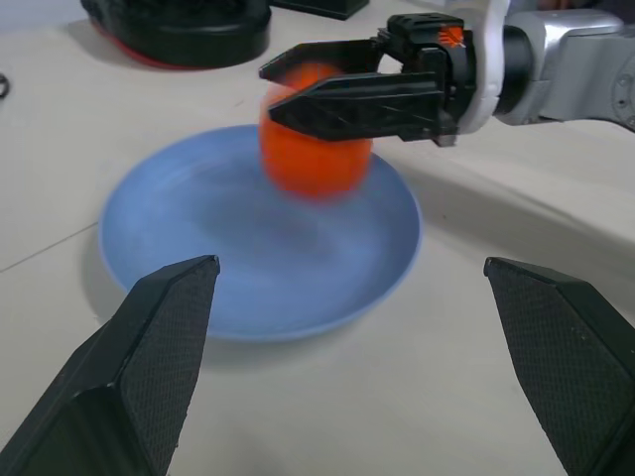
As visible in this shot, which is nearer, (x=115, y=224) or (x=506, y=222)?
(x=115, y=224)

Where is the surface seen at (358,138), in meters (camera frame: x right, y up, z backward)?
(0.019, 0.046, -0.178)

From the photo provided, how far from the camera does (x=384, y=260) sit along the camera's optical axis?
23.7 centimetres

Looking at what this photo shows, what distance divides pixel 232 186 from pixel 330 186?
0.104m

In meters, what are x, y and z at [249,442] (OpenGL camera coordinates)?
(-0.028, -0.085, -0.162)

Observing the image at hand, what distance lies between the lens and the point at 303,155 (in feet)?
0.623

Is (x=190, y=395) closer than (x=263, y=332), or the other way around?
(x=190, y=395)

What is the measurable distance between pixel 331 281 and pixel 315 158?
0.076 metres

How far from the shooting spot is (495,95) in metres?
0.189

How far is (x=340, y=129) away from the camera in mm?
173

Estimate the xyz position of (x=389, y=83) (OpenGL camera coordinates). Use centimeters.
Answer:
(3.1, 6.6, -16.6)

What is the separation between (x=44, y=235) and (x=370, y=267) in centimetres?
20.5

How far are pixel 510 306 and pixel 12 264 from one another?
0.261 meters

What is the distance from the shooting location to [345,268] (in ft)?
0.778

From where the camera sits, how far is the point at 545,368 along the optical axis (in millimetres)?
78

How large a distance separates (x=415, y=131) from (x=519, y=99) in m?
0.075

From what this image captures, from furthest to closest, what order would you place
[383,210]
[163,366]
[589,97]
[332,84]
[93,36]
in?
[93,36]
[383,210]
[589,97]
[332,84]
[163,366]

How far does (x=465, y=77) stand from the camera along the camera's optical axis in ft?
0.611

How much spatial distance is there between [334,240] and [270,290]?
56 mm

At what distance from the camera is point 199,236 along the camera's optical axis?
0.815 feet

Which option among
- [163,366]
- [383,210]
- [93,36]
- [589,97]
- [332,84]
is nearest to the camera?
[163,366]

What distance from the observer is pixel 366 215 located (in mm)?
269
